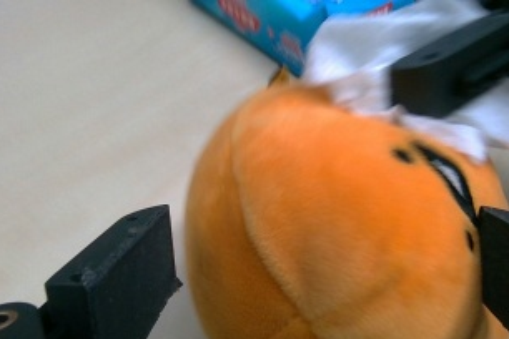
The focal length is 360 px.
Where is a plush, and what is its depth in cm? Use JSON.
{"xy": [328, 250], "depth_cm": 8.2}
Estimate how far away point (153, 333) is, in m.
0.150
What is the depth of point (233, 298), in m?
0.093
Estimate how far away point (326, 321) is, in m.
0.082
